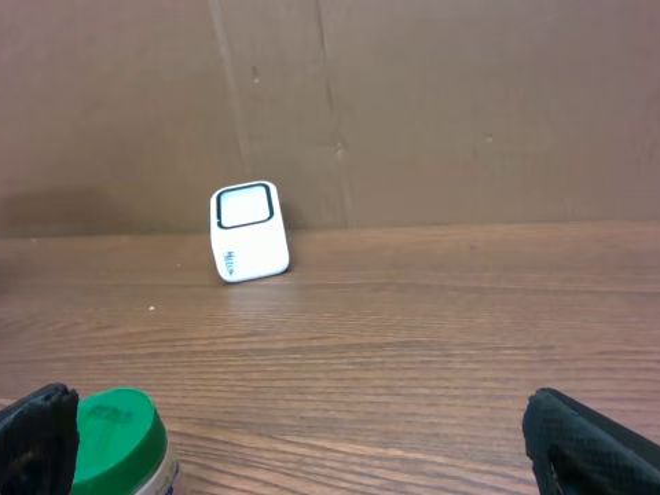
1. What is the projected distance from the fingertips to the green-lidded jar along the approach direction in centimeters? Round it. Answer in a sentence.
The approach-axis offset between the TCP and the green-lidded jar is 8 cm.
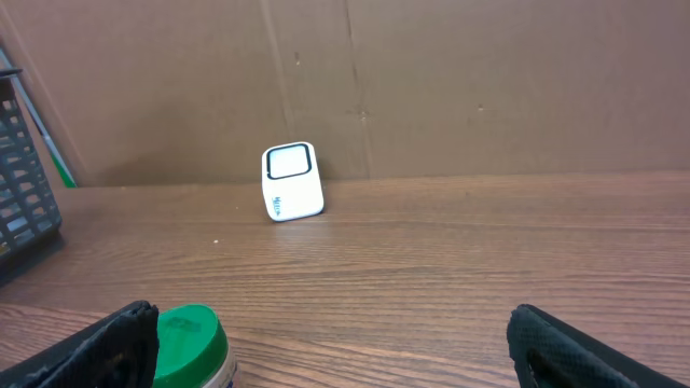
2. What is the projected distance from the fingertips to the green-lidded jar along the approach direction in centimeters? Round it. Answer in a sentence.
The approach-axis offset between the TCP and the green-lidded jar is 9 cm.
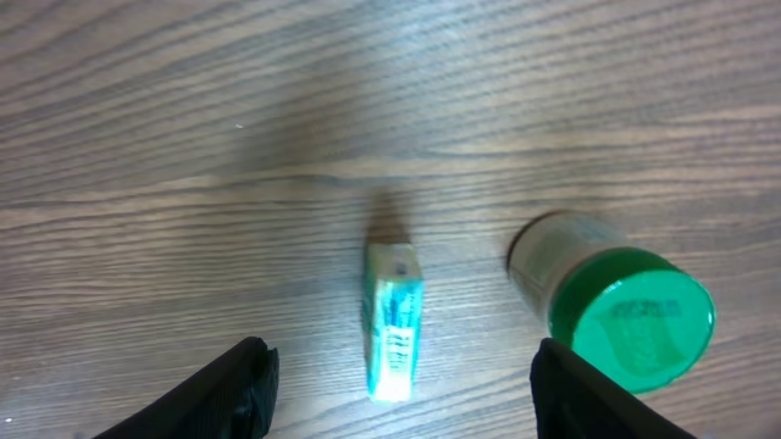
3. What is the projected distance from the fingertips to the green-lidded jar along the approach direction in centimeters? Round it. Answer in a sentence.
The approach-axis offset between the TCP and the green-lidded jar is 7 cm.
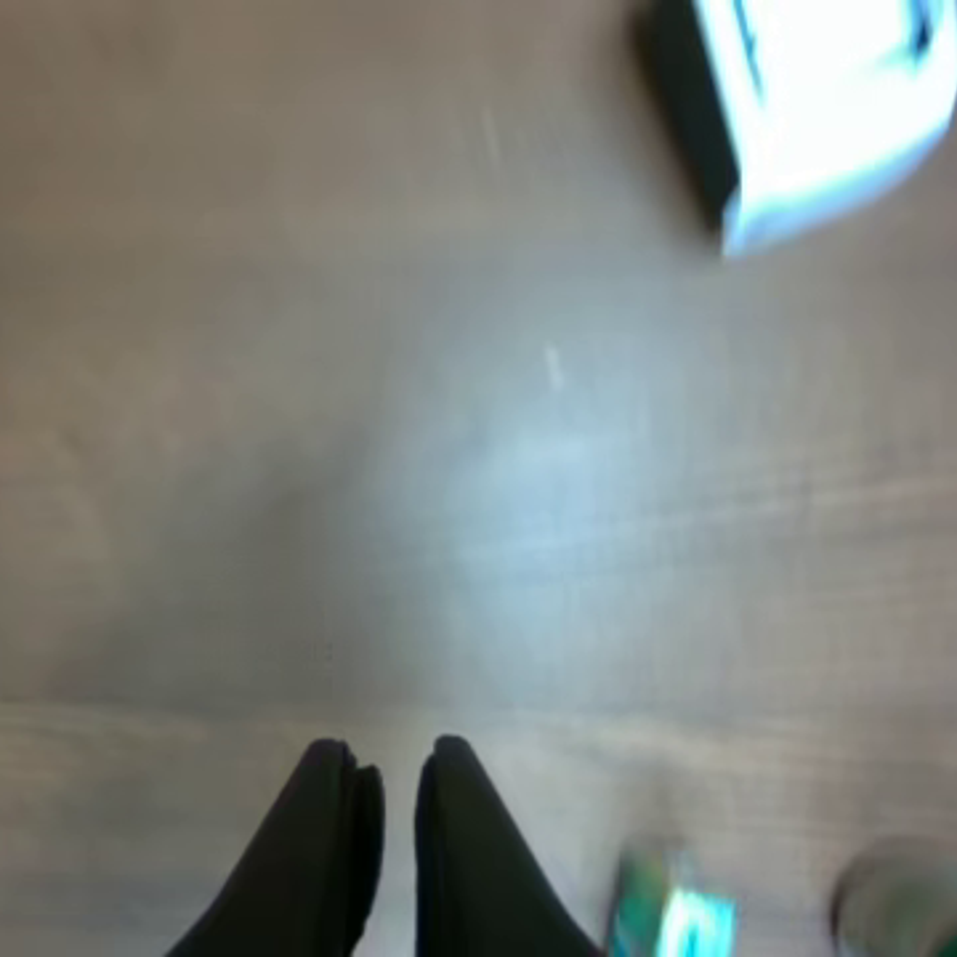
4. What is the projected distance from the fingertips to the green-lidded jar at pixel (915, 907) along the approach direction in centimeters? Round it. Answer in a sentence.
The approach-axis offset between the TCP and the green-lidded jar at pixel (915, 907) is 15 cm.
